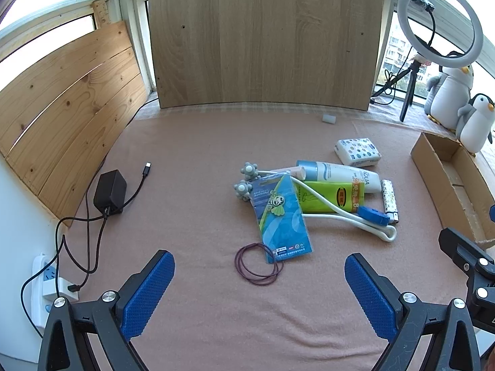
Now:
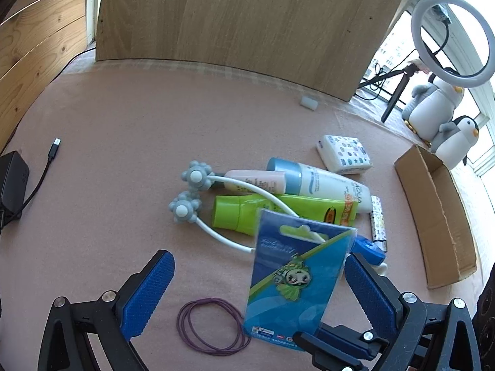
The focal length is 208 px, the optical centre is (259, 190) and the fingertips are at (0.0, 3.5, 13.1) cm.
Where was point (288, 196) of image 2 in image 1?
[308, 181]
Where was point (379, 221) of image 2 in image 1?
[389, 198]
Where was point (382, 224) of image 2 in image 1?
[392, 200]
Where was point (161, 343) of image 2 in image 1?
[222, 277]
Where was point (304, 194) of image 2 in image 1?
[320, 180]
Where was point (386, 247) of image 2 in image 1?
[397, 217]
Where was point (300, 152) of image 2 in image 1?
[321, 155]
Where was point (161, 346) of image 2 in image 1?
[221, 279]
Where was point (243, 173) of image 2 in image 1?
[277, 170]
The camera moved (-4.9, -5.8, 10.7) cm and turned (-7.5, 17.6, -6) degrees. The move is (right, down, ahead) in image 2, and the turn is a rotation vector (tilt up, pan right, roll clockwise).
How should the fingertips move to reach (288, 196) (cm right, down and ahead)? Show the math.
In image 1: (308, 181)
Lens distortion: small
With the camera's turn undone = (308, 181) rotated by (7.5, -17.6, 6) degrees = (246, 156)
Parallax in x = 246 - 288 = -42 px
Pixels from centre = 246 - 259 = -13 px
Depth = (focal length * move right - pixels from centre * move ahead) / parallax = (208 * (-4.9) - (-13) * 10.7) / (-42) = (-1019.2 - (-139.1)) / (-42) = -880.1 / (-42) = 21.0 cm
Right of the camera = (x - centre x) * depth / focal length = (288 - 259) * 21.0 / 208 = 2.9 cm
Down from the camera = (y - centre y) * depth / focal length = (196 - 190) * 21.0 / 208 = 0.6 cm
Offset = (right, down, depth) - fingertips = (2.9, 0.6, 21.0) - (0.0, 3.5, 13.1) = (2.9, -2.9, 7.9) cm
Between the fingers? no
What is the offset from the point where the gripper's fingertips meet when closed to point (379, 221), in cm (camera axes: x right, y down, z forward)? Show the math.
In image 1: (389, 198)
Lens distortion: too large to triangulate
Depth by eye: about 25.9 cm
Right of the camera: about 17.1 cm
Down from the camera: about 4.4 cm
Offset = (right, down, depth) - fingertips = (17.1, 4.4, 25.9) - (0.0, 3.5, 13.1) = (17.1, 0.9, 12.8) cm
Between the fingers? no
